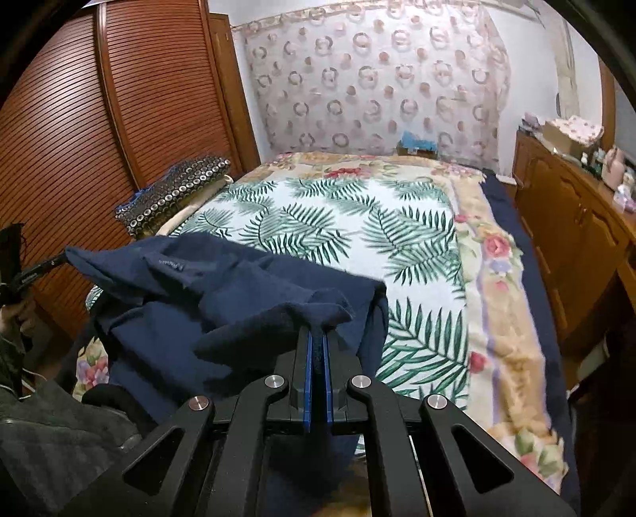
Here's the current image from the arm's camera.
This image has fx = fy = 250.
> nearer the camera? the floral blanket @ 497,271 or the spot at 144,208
spot at 144,208
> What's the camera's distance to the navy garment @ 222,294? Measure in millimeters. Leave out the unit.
161
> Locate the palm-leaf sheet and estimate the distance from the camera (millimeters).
318,222, 384 millimetres
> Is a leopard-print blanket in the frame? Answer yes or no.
No
